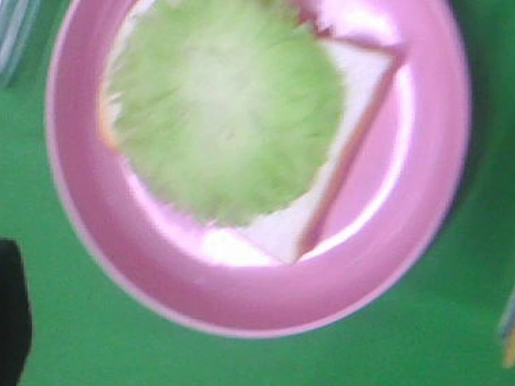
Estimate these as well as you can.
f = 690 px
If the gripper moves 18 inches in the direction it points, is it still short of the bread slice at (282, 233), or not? No.
